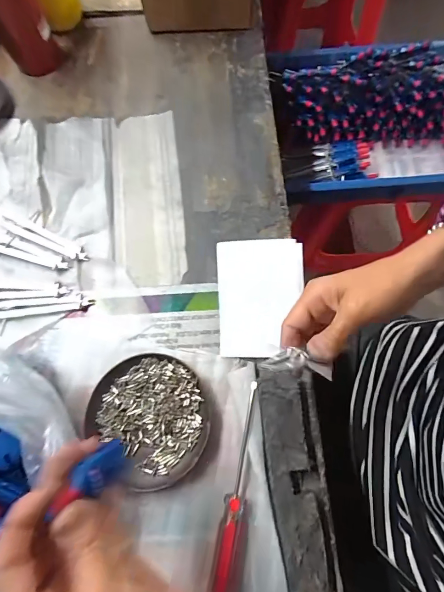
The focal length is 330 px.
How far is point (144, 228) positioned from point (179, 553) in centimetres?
32.5

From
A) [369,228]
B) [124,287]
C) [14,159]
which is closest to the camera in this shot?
[124,287]

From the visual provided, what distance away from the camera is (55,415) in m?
0.286

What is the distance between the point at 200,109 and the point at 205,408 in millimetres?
376

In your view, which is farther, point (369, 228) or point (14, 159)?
point (369, 228)

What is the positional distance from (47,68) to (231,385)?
1.618 ft

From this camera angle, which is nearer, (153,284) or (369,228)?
(153,284)

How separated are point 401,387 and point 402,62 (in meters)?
0.493

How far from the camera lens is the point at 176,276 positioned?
382mm

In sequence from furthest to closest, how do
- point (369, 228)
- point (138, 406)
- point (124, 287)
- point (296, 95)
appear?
point (369, 228) > point (296, 95) > point (124, 287) > point (138, 406)

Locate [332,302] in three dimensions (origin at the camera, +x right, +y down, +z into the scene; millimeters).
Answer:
(91, 4, 273)

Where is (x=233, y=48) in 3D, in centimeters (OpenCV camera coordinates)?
(1.6, -35.9, 45.0)

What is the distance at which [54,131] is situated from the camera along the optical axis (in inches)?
16.56

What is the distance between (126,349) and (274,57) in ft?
1.797

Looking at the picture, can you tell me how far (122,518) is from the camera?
316 mm

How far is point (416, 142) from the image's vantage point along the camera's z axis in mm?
575

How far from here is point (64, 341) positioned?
36.7 cm

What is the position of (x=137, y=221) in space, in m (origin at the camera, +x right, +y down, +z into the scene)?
(-0.103, -0.092, 0.397)

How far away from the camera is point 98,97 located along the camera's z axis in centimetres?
43.7

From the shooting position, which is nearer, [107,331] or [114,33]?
[107,331]

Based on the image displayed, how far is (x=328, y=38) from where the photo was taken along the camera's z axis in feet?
3.371

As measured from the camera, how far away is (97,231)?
0.390 metres

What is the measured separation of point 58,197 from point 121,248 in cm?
10.5
